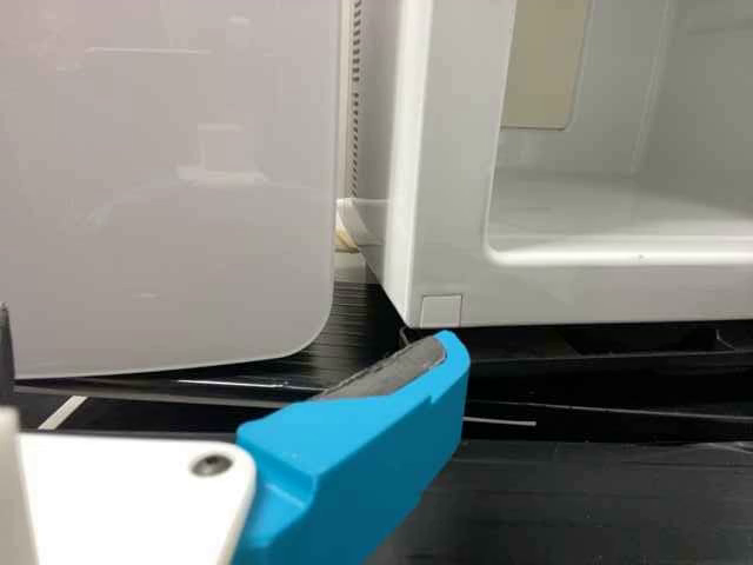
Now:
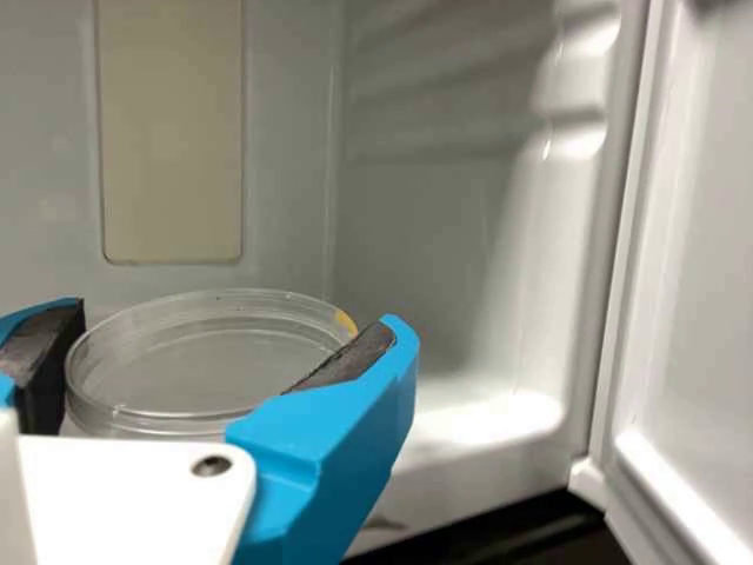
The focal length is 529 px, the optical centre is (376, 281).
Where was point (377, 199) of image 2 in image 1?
[719, 68]
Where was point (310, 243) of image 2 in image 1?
[630, 114]
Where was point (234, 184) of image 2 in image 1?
[574, 56]
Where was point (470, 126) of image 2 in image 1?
out of view
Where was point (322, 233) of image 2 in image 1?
[643, 105]
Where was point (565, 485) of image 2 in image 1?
out of view
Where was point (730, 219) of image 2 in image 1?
out of view
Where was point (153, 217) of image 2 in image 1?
[506, 86]
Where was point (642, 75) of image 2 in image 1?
out of view
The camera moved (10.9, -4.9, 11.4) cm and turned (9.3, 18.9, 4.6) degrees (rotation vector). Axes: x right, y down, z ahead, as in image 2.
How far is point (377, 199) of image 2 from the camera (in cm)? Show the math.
Match in image 1: (719, 68)
Lens distortion: small
Corrected for the turn = (719, 68) rotated by (-9.3, -18.9, -4.6) degrees = (487, 168)
Shift in x = 487 - 377 = 110 px
Pixels from centre = 487 - 376 = 111 px
Depth = (focal length * move right - pixels from centre * move ahead) / shift = (529 * 10.9 - 111 * 11.4) / 110 = (5766.1 - 1265.4) / 110 = 4500.7 / 110 = 40.9 cm
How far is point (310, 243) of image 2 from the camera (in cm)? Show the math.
Match in image 1: (630, 114)
Lens distortion: small
Corrected for the turn = (630, 114) rotated by (-9.3, -18.9, -4.6) degrees = (424, 205)
Shift in x = 424 - 310 = 114 px
Pixels from centre = 424 - 376 = 48 px
Depth = (focal length * move right - pixels from centre * move ahead) / shift = (529 * 10.9 - 48 * 11.4) / 114 = (5766.1 - 547.2) / 114 = 5218.9 / 114 = 45.8 cm
